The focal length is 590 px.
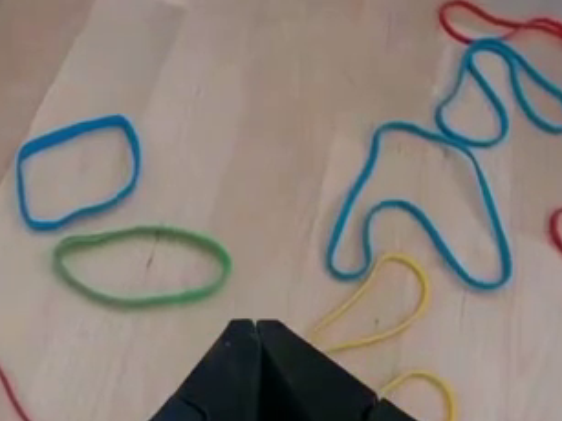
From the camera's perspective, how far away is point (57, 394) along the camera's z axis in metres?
0.21

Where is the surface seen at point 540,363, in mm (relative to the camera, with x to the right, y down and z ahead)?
(112, 67, 277)

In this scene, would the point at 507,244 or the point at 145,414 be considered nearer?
the point at 145,414

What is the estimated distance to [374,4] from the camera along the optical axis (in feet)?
1.19

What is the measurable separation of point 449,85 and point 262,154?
0.397ft

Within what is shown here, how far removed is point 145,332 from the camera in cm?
23.3

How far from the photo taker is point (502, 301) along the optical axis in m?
0.29

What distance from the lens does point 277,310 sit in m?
0.25

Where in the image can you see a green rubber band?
[138,266]

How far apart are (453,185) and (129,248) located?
16.5cm

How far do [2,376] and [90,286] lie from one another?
49 millimetres

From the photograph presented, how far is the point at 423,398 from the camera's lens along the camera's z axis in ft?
0.83

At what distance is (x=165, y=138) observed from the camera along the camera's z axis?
0.28 meters

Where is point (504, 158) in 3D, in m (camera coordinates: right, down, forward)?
(0.113, -0.026, 0.331)

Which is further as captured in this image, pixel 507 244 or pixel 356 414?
pixel 507 244

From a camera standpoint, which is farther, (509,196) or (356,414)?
(509,196)

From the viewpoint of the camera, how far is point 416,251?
0.29m
